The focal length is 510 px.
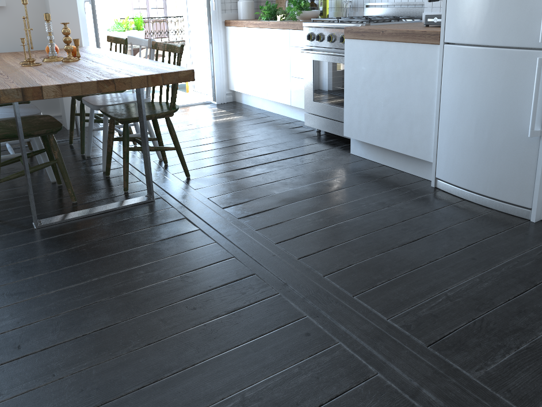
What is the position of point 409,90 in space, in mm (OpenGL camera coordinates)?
(805, 657, -2884)

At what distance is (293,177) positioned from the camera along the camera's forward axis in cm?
314

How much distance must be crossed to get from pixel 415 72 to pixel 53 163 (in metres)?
2.07

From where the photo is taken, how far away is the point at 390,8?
3.89 meters

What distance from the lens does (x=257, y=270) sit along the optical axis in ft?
6.91

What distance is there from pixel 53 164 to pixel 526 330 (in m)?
2.62

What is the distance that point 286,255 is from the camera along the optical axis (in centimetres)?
222

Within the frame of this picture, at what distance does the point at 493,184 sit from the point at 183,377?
1.80 m

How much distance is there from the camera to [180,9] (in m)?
13.1

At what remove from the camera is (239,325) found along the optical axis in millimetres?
1773

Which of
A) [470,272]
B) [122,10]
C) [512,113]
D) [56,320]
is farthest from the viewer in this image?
[122,10]

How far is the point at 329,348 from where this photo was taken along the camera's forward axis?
165 centimetres

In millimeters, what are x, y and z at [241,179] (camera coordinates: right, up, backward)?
(-183, 147, -3136)

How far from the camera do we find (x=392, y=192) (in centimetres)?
285

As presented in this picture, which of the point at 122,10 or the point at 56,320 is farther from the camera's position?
the point at 122,10

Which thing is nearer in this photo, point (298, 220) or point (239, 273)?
point (239, 273)

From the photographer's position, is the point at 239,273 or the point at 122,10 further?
the point at 122,10

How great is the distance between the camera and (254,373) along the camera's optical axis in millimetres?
1558

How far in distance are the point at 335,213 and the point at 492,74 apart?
103cm

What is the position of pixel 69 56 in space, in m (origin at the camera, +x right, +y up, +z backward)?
(-1.31, 0.95, -3.22)

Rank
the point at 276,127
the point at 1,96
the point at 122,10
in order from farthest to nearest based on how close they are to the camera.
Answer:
1. the point at 122,10
2. the point at 276,127
3. the point at 1,96

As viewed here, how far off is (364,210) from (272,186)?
0.62 meters

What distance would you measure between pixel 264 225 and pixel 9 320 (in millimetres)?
1143
